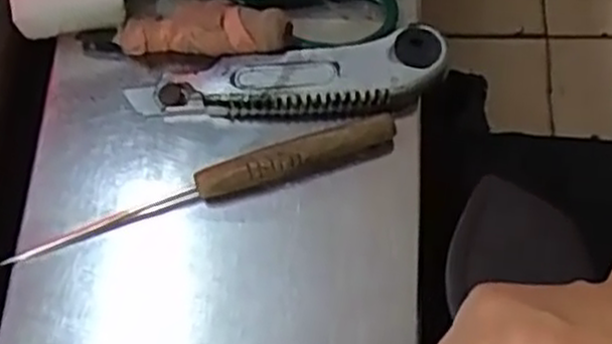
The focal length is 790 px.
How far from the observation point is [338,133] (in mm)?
385

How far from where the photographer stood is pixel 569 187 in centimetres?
52.0

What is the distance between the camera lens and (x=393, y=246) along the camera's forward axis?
385mm

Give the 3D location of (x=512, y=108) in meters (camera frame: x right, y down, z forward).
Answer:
(0.355, -0.110, 1.358)

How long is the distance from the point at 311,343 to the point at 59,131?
0.17m

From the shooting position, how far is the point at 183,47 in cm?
41.3

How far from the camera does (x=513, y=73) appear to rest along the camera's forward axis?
135.4cm

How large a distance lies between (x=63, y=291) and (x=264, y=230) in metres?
0.10

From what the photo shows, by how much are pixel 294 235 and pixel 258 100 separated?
0.07 meters

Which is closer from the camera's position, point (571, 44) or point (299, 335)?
point (299, 335)

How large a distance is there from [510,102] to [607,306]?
1.15 metres

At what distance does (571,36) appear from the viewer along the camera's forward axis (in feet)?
4.49

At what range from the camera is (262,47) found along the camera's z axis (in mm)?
405

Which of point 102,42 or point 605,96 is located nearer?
point 102,42

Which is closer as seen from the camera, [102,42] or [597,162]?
[102,42]

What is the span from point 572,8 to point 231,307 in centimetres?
118.8

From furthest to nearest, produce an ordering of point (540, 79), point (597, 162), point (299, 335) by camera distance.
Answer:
point (540, 79), point (597, 162), point (299, 335)

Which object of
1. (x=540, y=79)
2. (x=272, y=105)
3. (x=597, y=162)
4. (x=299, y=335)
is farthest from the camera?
(x=540, y=79)

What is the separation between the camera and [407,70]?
39.6 cm

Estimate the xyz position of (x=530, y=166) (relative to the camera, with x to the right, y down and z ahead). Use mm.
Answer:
(148, -4, 518)

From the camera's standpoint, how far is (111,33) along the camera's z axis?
0.44 meters

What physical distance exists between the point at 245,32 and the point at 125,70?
0.07 m

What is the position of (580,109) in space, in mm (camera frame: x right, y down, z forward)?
(476, -109, 1372)
